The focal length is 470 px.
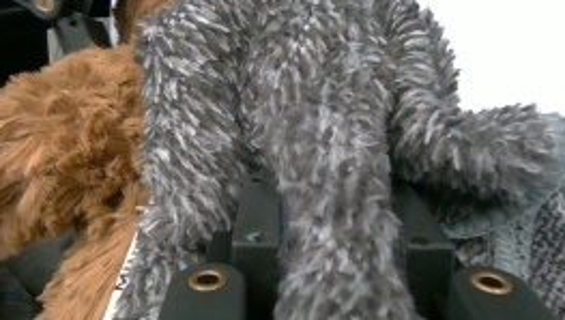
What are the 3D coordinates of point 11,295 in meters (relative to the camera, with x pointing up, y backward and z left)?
(-0.086, -0.289, 0.171)

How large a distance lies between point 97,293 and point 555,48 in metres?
0.289

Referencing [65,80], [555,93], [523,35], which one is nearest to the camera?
[65,80]

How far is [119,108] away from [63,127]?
17 mm

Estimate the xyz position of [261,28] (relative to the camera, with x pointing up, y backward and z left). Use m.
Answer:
(0.029, -0.104, 0.005)

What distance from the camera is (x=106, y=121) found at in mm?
131

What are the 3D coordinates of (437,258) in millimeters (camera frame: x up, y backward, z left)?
(-15, -73, -24)

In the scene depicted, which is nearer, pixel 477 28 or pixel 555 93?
pixel 555 93

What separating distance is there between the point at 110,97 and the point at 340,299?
10.1cm

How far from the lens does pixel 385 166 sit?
8.2cm

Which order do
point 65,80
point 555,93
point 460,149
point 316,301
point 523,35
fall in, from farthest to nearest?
point 523,35
point 555,93
point 65,80
point 460,149
point 316,301

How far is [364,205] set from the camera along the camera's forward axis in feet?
0.246

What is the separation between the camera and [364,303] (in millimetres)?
64

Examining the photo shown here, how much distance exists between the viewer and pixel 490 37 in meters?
0.299

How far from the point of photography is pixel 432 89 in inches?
3.64

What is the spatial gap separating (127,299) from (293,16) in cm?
6.7

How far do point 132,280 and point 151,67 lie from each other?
0.146ft

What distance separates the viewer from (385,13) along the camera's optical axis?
0.104 metres

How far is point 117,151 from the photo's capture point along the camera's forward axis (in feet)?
0.435

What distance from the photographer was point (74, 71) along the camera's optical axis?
14.2 centimetres

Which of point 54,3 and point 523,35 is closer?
point 54,3

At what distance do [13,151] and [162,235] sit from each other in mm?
56
